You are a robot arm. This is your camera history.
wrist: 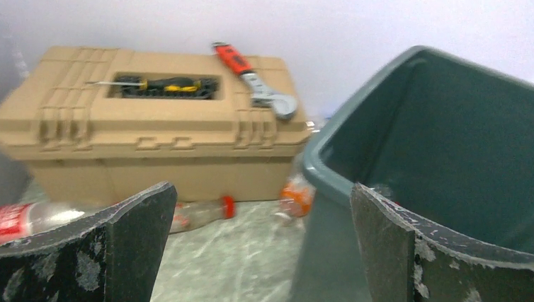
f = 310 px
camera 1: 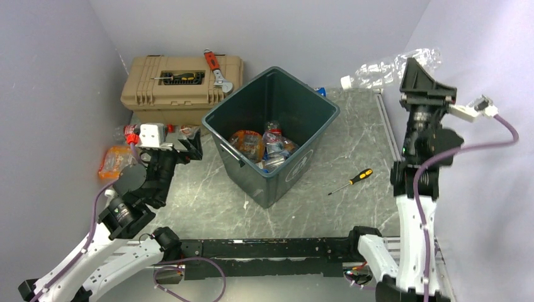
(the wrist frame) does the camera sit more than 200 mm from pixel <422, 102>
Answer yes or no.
Yes
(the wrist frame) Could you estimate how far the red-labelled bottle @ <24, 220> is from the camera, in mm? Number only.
461
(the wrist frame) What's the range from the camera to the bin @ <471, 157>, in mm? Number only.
417
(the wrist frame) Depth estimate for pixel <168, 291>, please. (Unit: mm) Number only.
461
